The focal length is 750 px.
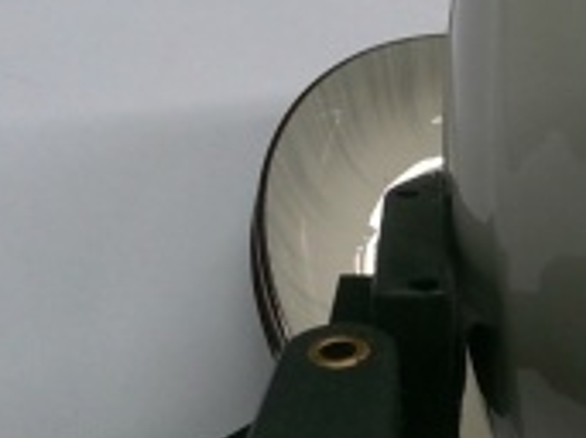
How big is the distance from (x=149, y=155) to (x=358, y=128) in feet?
0.21

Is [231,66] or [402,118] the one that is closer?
[402,118]

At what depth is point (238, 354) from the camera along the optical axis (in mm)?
192

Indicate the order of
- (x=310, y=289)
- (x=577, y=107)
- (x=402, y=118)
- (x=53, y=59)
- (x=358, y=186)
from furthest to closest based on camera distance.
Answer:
(x=53, y=59) → (x=402, y=118) → (x=358, y=186) → (x=310, y=289) → (x=577, y=107)

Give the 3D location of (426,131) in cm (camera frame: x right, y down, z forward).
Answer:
(4.2, -2.7, 22.8)

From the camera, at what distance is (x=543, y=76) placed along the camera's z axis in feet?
0.21

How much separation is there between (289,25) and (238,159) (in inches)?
3.08

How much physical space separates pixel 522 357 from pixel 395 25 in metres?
0.25

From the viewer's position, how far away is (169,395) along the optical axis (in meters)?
0.18

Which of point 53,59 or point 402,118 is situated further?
point 53,59

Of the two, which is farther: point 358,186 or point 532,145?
point 358,186

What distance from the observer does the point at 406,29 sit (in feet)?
1.00

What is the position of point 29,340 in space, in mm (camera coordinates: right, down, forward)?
(-59, 28, 184)

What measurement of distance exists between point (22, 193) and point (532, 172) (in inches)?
6.79

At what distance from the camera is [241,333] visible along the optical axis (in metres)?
0.20

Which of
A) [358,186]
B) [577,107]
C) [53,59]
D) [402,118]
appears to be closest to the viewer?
[577,107]

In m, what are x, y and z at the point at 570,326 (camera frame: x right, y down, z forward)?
(0.026, 0.010, 0.066)

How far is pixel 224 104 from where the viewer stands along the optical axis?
0.25 m

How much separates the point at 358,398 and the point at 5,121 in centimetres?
18.7

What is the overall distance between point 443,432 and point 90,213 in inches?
5.88

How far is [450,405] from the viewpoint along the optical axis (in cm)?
8.1

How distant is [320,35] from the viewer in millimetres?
288

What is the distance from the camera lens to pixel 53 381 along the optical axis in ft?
0.59
